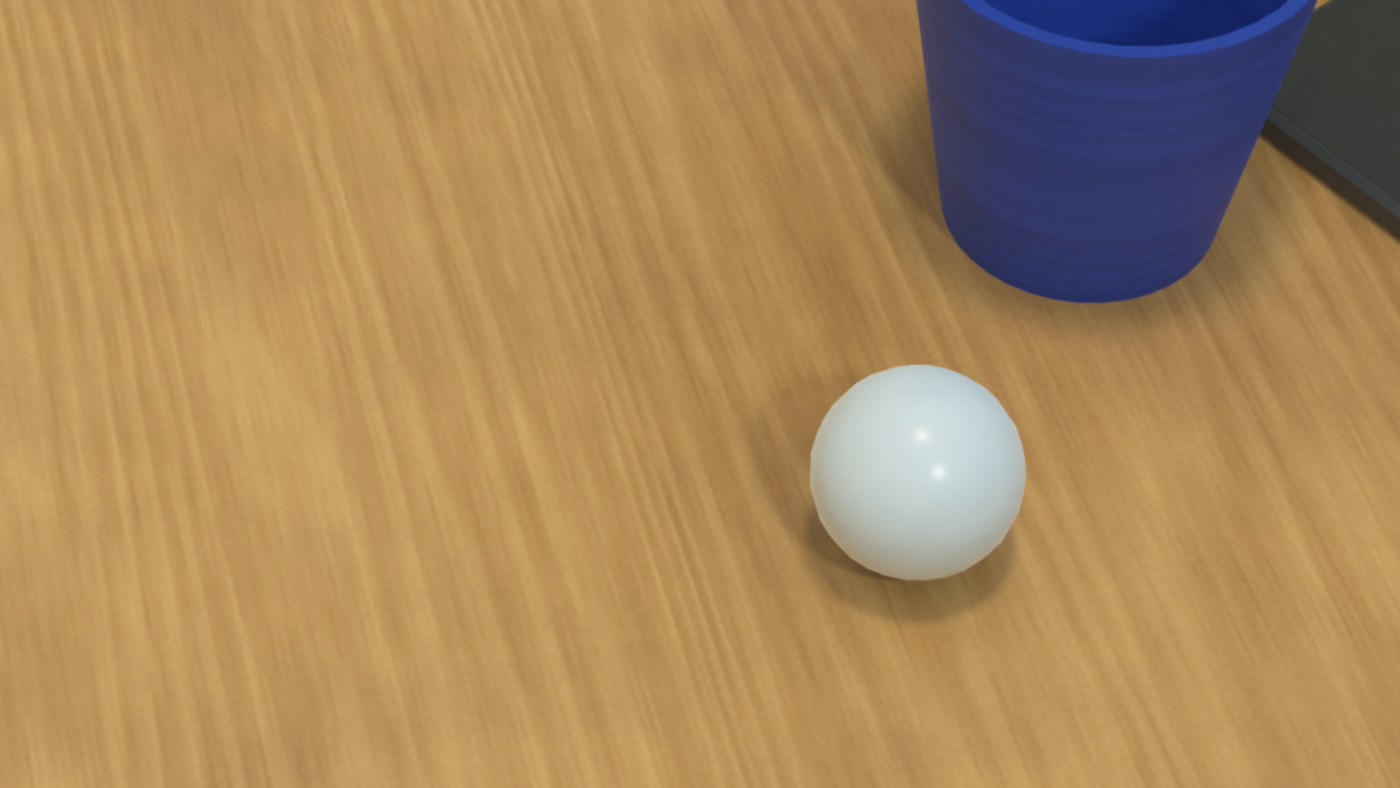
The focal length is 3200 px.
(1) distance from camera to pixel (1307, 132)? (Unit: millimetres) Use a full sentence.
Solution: The camera depth at pixel (1307, 132) is 673 millimeters.
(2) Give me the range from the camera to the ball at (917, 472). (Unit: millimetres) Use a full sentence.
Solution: From the viewpoint of this photo, the ball at (917, 472) is 572 millimeters away.
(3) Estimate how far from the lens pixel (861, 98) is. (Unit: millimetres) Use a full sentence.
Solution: Pixel (861, 98) sits 690 millimeters from the camera.
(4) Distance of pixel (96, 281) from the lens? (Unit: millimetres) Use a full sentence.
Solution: The distance between the camera and pixel (96, 281) comes out to 649 millimeters.
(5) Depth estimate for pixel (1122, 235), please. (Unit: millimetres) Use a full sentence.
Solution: Measured from the camera, pixel (1122, 235) is 630 millimeters away.
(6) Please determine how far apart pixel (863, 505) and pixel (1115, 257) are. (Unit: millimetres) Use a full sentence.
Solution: Going straight from pixel (863, 505) to pixel (1115, 257) covers 93 millimeters.
